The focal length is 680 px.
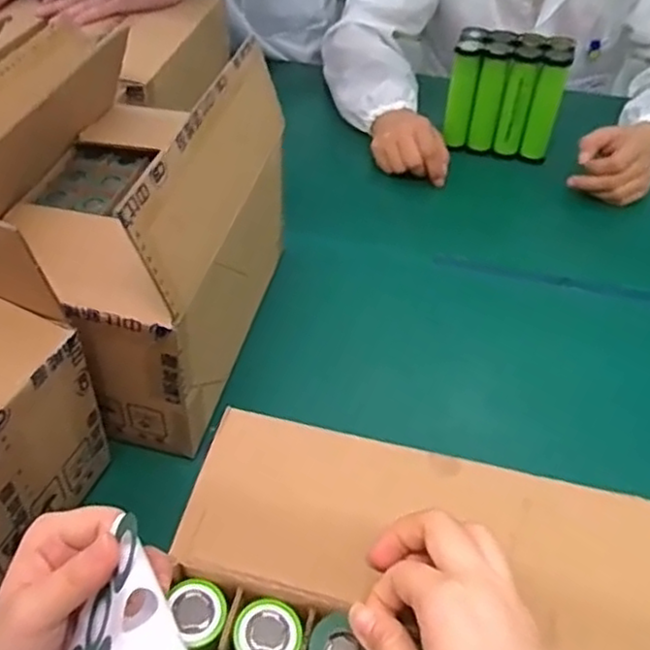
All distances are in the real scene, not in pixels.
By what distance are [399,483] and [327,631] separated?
0.083m

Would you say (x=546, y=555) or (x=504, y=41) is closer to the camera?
(x=546, y=555)

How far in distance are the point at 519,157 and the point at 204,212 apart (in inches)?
21.85

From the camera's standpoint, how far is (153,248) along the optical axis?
43.4 centimetres

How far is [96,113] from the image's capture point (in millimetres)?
642

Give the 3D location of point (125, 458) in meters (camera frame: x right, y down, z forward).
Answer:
(-0.170, 0.113, 0.569)

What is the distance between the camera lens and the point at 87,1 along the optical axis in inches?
32.24

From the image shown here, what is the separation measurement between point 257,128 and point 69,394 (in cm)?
27.9

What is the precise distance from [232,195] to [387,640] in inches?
14.07

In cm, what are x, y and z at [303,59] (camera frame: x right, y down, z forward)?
(-3.7, -43.4, 109.2)

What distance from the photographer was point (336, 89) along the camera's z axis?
96.5 cm

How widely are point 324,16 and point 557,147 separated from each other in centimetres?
43.6

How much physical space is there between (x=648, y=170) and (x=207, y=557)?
71.4 cm

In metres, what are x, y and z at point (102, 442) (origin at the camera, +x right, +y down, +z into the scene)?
(-0.178, 0.094, 0.531)

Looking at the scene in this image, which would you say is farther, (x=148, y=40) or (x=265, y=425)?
(x=148, y=40)

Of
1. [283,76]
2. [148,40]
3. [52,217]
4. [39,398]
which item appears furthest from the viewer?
[283,76]

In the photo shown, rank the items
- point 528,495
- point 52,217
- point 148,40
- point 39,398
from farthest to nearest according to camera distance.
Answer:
1. point 148,40
2. point 52,217
3. point 39,398
4. point 528,495

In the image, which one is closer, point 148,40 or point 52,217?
point 52,217

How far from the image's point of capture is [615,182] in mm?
815

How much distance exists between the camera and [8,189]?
52.2 centimetres

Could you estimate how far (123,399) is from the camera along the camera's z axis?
0.531 meters

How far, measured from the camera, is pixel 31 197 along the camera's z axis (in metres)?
0.569

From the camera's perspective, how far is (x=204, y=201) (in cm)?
50.2
